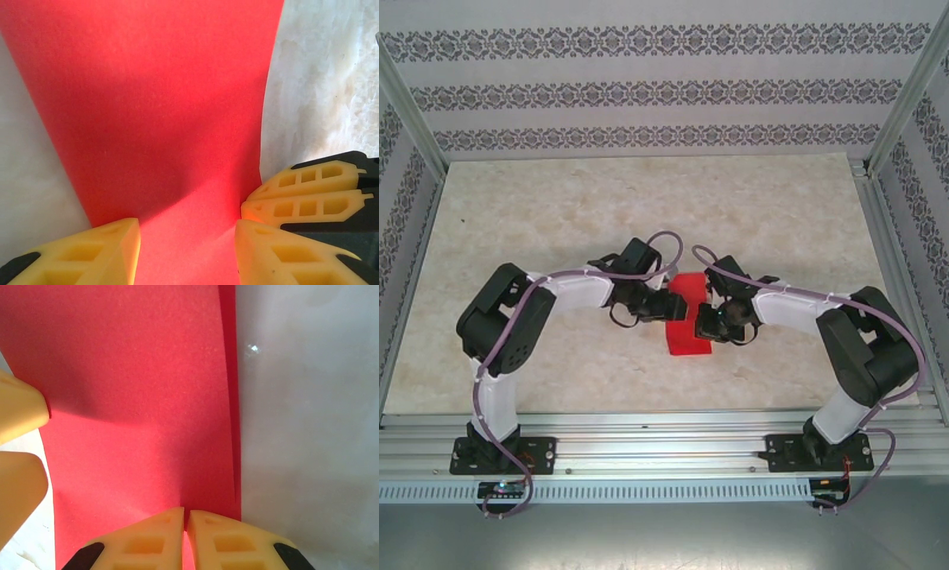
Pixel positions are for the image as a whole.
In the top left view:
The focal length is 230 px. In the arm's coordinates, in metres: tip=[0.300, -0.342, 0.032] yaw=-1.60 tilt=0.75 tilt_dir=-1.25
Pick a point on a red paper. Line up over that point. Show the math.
Red paper: pixel (160, 107)
Where the gripper would land: (164, 214)
Gap right in the image ≈ -0.001 m
Gap up in the image ≈ 0.048 m
Image right, in the arm's axes = (cos(yaw), sin(yaw)) = (cos(-1.60), sin(-1.60)) = (-0.029, -1.000)
Image up, in the arm's axes = (-sin(yaw), cos(yaw)) = (1.000, -0.029)
Move = gap right × image right + gap up × image up = -0.001 × (-0.029, -1.000) + 0.048 × (1.000, -0.029) = (0.048, 0.000) m
Target = tip + move = (0.300, -0.342) + (0.048, 0.000) = (0.348, -0.342) m
Length of the move = √(0.048² + 0.000²) = 0.048 m
Lined up already (within 0.02 m)? 0.048 ≥ 0.02, so no
